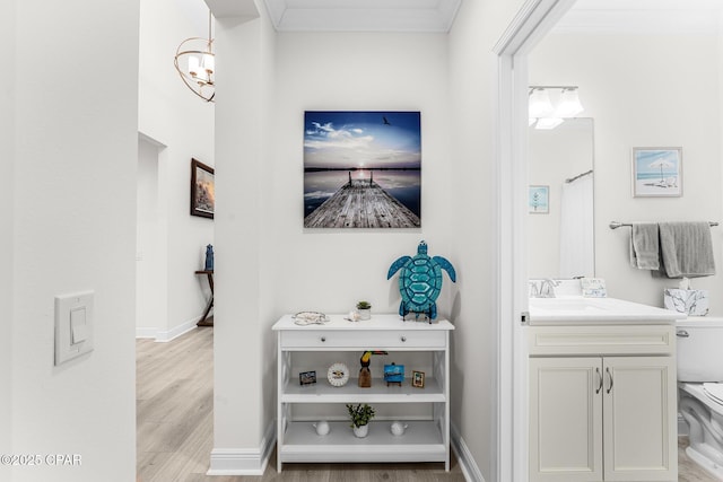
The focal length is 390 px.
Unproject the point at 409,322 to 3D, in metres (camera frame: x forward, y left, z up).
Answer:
(2.28, -0.28, -0.47)

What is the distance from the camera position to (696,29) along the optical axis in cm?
261

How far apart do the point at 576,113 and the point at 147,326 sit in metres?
4.84

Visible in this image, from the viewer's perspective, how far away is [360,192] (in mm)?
2539

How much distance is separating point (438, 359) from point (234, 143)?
1.71 meters

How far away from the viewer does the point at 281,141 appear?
2.52 m

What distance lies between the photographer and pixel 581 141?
8.71ft

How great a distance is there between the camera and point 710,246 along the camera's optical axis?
2510mm

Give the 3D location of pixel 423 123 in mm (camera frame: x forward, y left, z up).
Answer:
(2562, -402, 767)

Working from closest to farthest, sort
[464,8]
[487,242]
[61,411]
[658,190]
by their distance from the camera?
1. [61,411]
2. [487,242]
3. [464,8]
4. [658,190]

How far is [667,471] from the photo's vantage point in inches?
74.9

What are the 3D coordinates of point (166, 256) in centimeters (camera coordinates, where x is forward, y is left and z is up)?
(459, 228, -18)

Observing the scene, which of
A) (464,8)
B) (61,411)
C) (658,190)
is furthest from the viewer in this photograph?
(658,190)

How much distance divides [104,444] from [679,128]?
3.41 meters

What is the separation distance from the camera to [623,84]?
263 centimetres

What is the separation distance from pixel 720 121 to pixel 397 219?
223 cm

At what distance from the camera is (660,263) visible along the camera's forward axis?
8.48 ft

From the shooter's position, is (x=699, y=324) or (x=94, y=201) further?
(x=699, y=324)

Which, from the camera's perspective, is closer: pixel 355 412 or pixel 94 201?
pixel 94 201

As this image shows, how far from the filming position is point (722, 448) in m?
2.14

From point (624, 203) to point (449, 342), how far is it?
156cm

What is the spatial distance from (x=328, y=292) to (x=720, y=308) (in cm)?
257

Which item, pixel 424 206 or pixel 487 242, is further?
pixel 424 206
